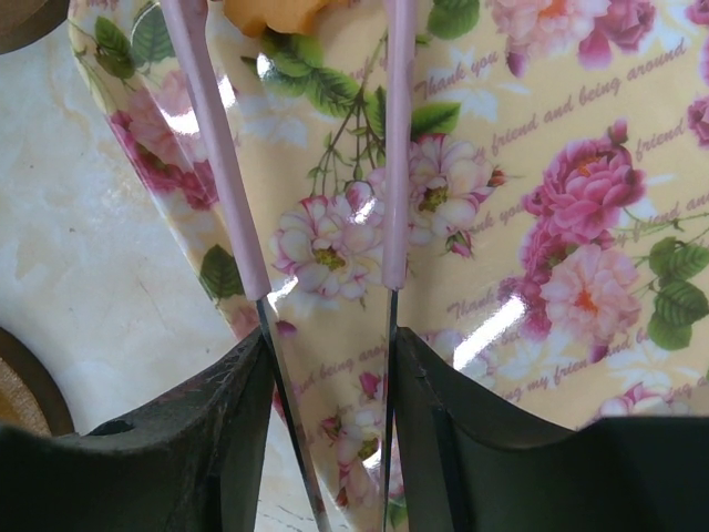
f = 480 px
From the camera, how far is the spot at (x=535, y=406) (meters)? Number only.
0.162
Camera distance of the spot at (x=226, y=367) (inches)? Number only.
4.2
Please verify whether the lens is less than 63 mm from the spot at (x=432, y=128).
no
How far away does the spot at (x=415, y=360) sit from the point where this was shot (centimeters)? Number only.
11.1
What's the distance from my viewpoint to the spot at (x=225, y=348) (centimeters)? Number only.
16.8
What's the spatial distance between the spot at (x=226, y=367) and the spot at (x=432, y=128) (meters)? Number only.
0.094
